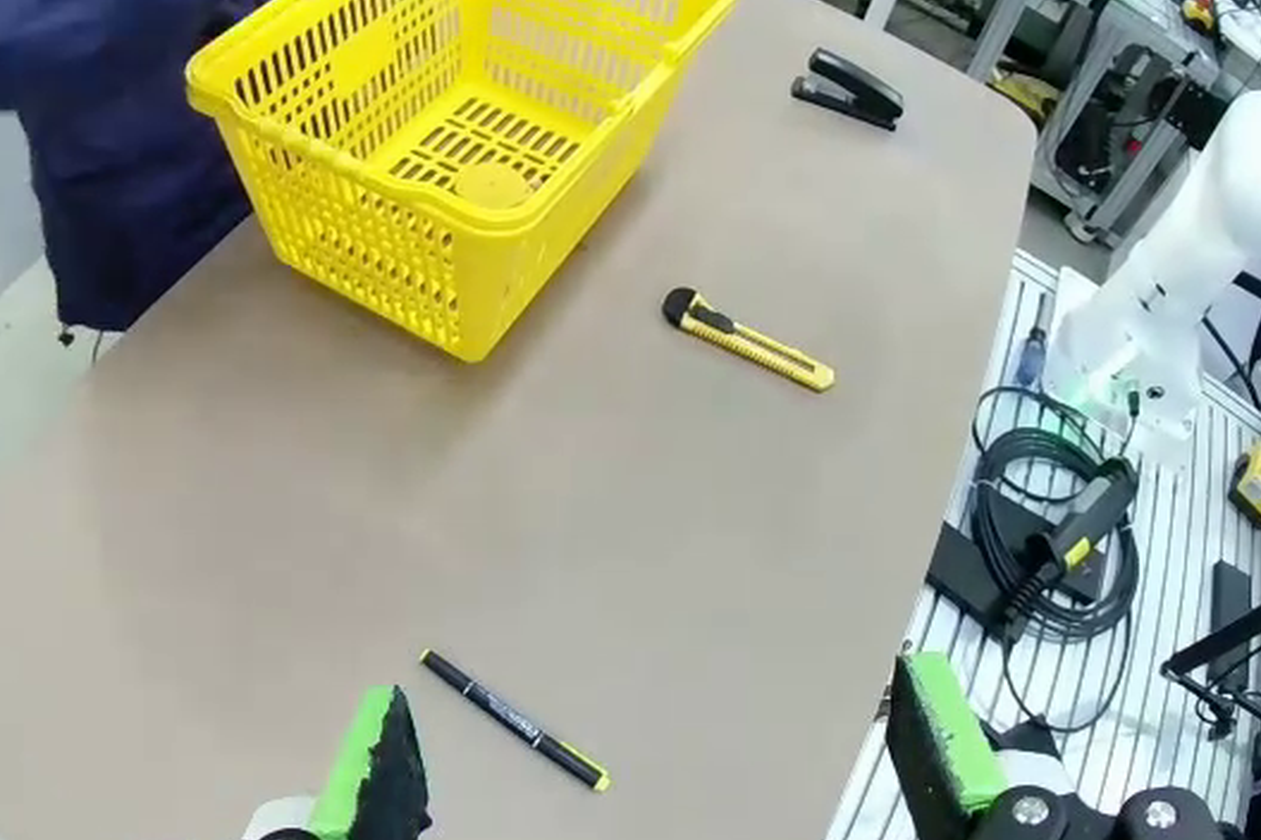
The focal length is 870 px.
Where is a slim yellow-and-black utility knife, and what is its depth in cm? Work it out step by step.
Location: (684, 309)
Opposite edges: (667, 298), (825, 388)
Size in pixels = √((825 - 667)² + (388 - 298)²) = 182 px
True size ≈ 14.1 cm
Distance from the camera = focal length · true size / size in pixels = 870 · 14.1 / 182 = 67.4 cm
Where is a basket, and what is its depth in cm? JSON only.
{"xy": [435, 108], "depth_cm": 73.9}
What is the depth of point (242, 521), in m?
0.529
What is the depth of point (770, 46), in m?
0.907
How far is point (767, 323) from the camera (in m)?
0.686
